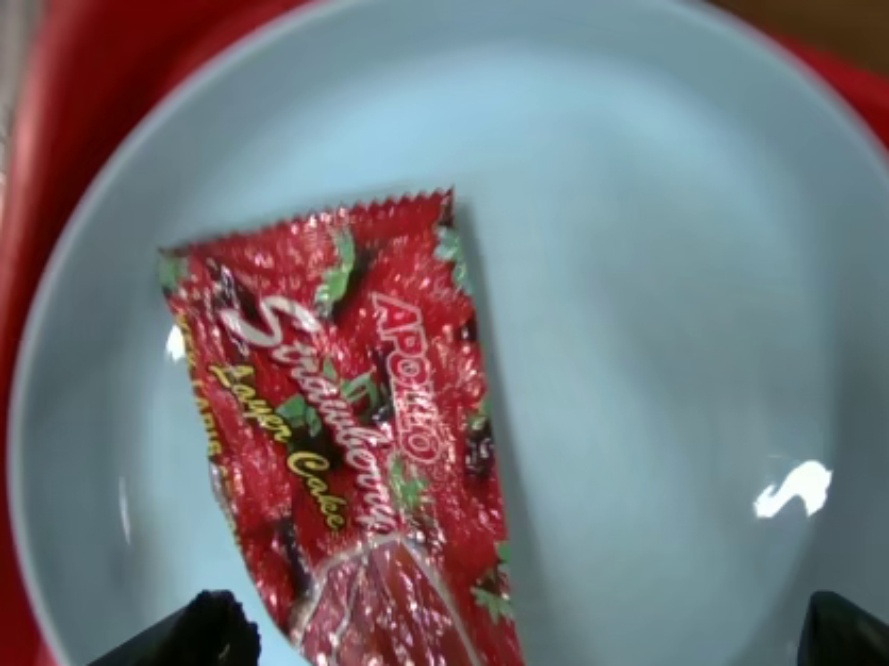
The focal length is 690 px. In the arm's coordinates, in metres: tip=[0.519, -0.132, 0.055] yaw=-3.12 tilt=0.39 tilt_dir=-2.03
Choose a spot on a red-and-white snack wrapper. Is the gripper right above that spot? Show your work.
Red-and-white snack wrapper: pixel (347, 450)
Spot straight below the gripper: (483, 531)
Offset right in the image ≈ -0.026 m
Offset up in the image ≈ 0.017 m
Image right, in the arm's axes = (cos(yaw), sin(yaw)) = (cos(-3.12), sin(-3.12)) = (-1.000, -0.022)
Image up, in the arm's axes = (-sin(yaw), cos(yaw)) = (0.022, -1.000)
Move = offset right · image right + offset up · image up = -0.026 · (-1.000, -0.022) + 0.017 · (0.022, -1.000) = (0.026, -0.016) m
Target = tip + move = (0.519, -0.132) + (0.026, -0.016) = (0.545, -0.148) m
Distance to move = √(0.026² + (-0.016)²) = 0.031 m
Lined up (within 0.02 m)? 0.031 ≥ 0.02, so no
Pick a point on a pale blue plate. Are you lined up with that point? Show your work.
Pale blue plate: pixel (698, 362)
Spot straight below the gripper: (483, 531)
Offset right in the image ≈ 0.051 m
Offset up in the image ≈ 0.032 m
Image right, in the arm's axes = (cos(yaw), sin(yaw)) = (cos(-3.12), sin(-3.12)) = (-1.000, -0.022)
Image up, in the arm's axes = (-sin(yaw), cos(yaw)) = (0.022, -1.000)
Move = offset right · image right + offset up · image up = 0.051 · (-1.000, -0.022) + 0.032 · (0.022, -1.000) = (-0.050, -0.033) m
Target = tip + move = (0.519, -0.132) + (-0.050, -0.033) = (0.469, -0.165) m
Distance to move = √((-0.050)² + (-0.033)²) = 0.060 m
Lined up (within 0.02 m)? 0.060 ≥ 0.02, so no
